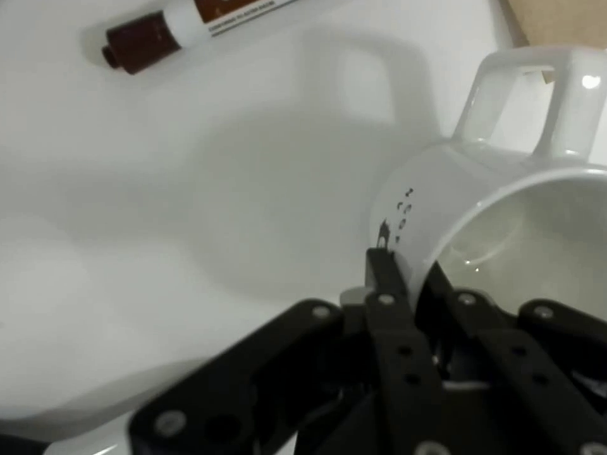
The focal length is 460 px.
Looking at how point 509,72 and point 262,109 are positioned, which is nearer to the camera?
point 509,72

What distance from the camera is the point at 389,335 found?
0.103 m

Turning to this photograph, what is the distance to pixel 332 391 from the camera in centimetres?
12.3

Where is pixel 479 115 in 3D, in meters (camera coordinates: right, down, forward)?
(0.074, -0.047, 0.193)

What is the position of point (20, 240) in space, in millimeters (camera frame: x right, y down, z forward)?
(-130, 6, 217)

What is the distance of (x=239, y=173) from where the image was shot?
0.216 metres

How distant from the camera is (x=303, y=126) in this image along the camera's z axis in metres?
0.210

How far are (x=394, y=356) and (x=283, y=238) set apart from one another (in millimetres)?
139

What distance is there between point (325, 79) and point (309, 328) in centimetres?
12.8

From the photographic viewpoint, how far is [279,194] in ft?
0.725

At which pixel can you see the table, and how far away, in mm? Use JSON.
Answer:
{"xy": [64, 309], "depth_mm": 233}

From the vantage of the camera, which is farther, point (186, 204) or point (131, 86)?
point (186, 204)

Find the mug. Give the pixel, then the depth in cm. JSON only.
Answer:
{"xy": [543, 228], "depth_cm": 22.0}

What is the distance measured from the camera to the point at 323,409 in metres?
0.121

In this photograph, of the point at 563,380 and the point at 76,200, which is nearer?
the point at 563,380

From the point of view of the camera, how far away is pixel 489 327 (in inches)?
4.37

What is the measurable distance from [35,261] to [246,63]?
13.6cm

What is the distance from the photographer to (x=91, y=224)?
8.58 inches

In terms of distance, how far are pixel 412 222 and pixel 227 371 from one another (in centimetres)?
8.9
